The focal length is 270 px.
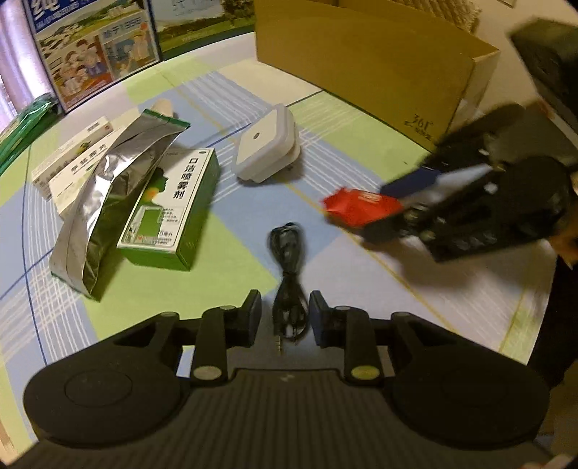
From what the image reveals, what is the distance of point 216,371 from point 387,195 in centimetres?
18.1

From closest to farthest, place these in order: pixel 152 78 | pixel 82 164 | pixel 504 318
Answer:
1. pixel 504 318
2. pixel 82 164
3. pixel 152 78

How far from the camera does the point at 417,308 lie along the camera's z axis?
0.177 m

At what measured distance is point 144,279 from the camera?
7.39 inches

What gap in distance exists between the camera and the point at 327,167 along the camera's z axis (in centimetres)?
25.3

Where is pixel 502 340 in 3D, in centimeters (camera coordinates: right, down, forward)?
(17.7, 8.8, 15.3)

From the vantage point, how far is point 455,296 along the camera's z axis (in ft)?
0.587

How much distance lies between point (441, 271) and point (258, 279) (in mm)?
146

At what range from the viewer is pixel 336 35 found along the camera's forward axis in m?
0.247

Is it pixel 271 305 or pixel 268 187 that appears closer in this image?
pixel 271 305

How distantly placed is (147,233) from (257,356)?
117mm

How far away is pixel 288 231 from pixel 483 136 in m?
0.154

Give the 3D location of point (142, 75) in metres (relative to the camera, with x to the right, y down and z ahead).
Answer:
(-0.270, -0.294, 0.384)

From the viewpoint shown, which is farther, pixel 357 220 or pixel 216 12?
pixel 216 12

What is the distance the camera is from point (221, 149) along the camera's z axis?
0.871 feet

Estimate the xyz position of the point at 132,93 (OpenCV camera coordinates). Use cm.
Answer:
(-25.5, -22.8, 34.5)

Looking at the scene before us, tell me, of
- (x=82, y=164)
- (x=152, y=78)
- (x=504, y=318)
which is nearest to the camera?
(x=504, y=318)

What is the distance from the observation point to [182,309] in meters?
0.176

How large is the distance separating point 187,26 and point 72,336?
551mm

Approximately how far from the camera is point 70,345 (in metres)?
0.150

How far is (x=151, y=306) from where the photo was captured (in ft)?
0.578
